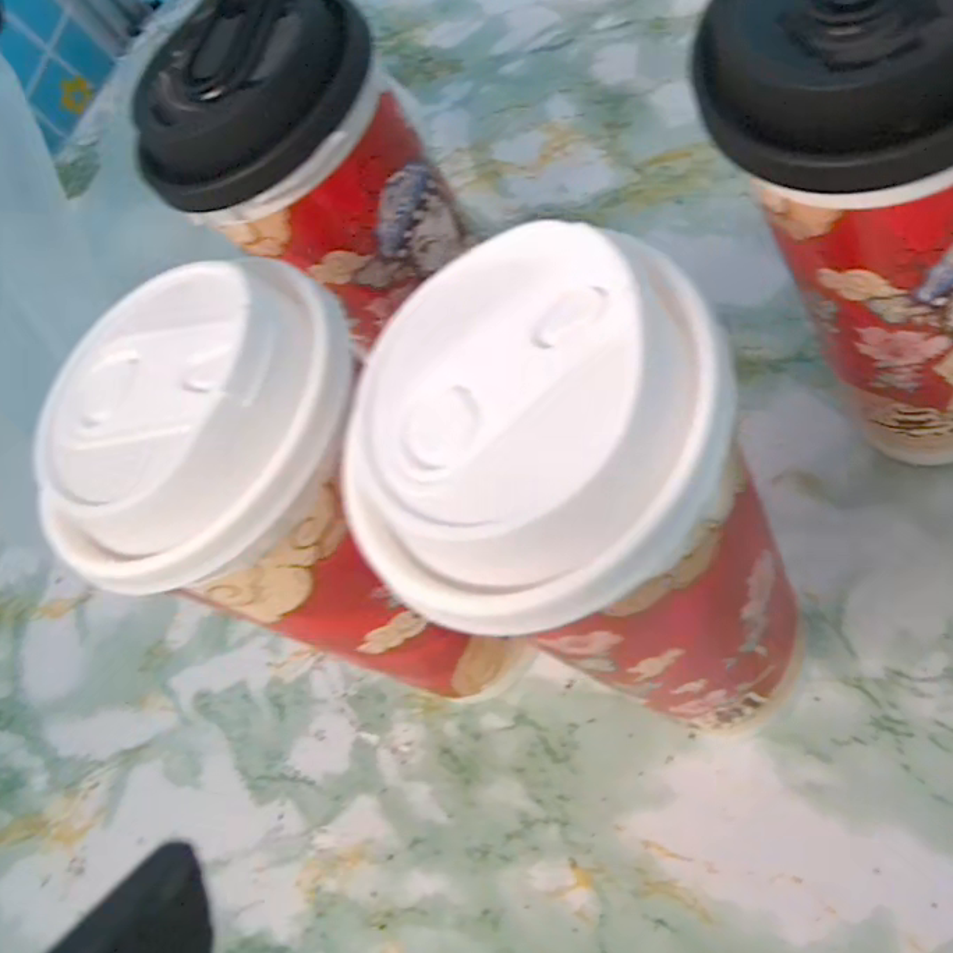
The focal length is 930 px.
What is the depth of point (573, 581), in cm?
17.8
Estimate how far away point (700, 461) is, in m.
0.183
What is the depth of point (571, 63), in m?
0.528
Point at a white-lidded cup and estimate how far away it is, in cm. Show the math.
Location: (552, 498)
Opposite edges: (532, 642), (680, 272)
Size in the image = √((680 - 532)² + (642 - 272)²) = 399 px
Actual size ≈ 7.8 cm
Depth = focal length · actual size / size in the image = 930 · 7.8 / 399 = 18.2 cm
